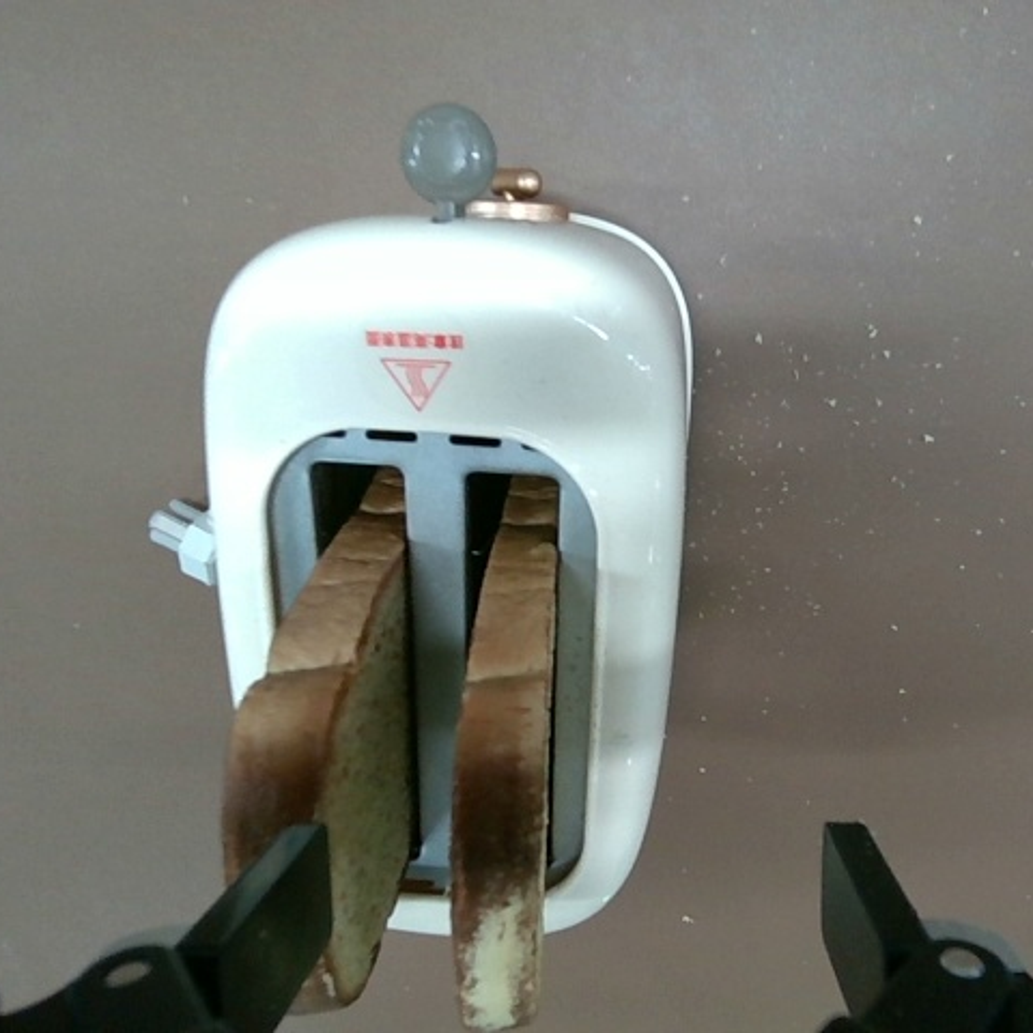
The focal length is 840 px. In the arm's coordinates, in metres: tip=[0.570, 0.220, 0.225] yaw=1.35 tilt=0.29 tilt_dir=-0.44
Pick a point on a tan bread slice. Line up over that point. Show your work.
Tan bread slice: pixel (506, 700)
Going straight down, the gripper lands at: (608, 659)
Error right in the image ~ -0.016 m
Error up in the image ~ 0.022 m (measured in the arm's xy plane; from this camera angle, the point appears below the landing spot)
Image right, in the arm's axes = (cos(yaw), sin(yaw)) = (cos(1.35), sin(1.35)) = (0.219, 0.976)
Image up, in the arm's axes = (-sin(yaw), cos(yaw)) = (-0.976, 0.219)
Move = error right * image right + error up * image up = -0.016 * (0.219, 0.976) + 0.022 * (-0.976, 0.219) = (-0.025, -0.011) m
Target = tip + move = (0.570, 0.220) + (-0.025, -0.011) = (0.545, 0.209) m
Distance to move = sqrt((-0.025)**2 + (-0.011)**2) = 0.027 m
Lined up before the move (within 0.02 m)? 0.027 >= 0.02, so no
